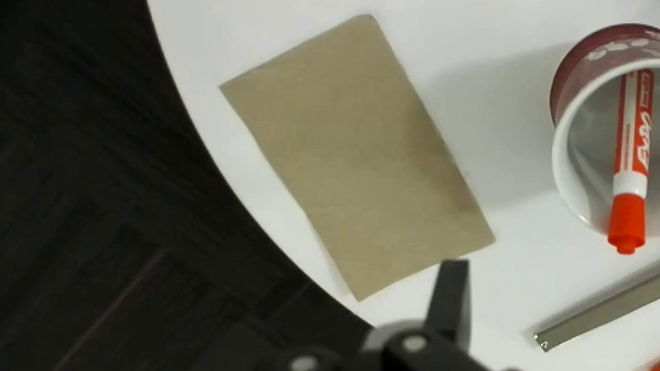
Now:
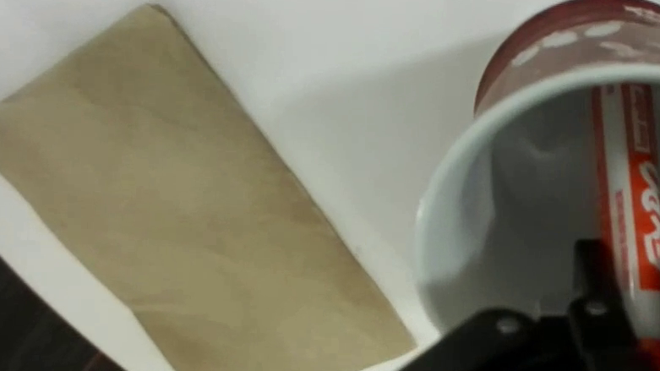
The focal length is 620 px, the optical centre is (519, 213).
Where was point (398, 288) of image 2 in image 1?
[487, 201]
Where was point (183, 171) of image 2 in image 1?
[364, 118]
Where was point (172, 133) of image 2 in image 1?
[362, 93]
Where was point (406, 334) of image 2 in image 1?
[489, 232]
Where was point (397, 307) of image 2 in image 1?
[485, 213]
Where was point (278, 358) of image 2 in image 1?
[402, 247]
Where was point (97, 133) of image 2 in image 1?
[313, 91]
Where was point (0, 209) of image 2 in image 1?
[233, 139]
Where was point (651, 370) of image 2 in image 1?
on the gripper
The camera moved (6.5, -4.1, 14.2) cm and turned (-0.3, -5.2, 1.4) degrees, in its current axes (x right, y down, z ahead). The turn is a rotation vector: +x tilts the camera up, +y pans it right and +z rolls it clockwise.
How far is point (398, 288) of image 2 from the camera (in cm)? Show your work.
Same point in image 1: (487, 201)
Lens distortion: small
Corrected for the turn = (487, 201) rotated by (0.3, 5.2, -1.4) degrees = (543, 198)
Shift in x = 543 - 398 = 145 px
Pixels from centre = 543 - 519 = 24 px
Depth = (focal length · move right - pixels from centre · move ahead) / shift = (620 · 6.5 - 24 · 14.2) / 145 = (4030 - 340.8) / 145 = 3689.2 / 145 = 25.4 cm
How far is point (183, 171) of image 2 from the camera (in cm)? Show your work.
Same point in image 1: (364, 118)
Lens distortion: small
Corrected for the turn = (364, 118) rotated by (0.3, 5.2, -1.4) degrees = (420, 120)
Shift in x = 420 - 183 = 237 px
Pixels from centre = 420 - 519 = -99 px
Depth = (focal length · move right - pixels from centre · move ahead) / shift = (620 · 6.5 - (-99) · 14.2) / 237 = (4030 - (-1405.8)) / 237 = 5435.8 / 237 = 22.9 cm
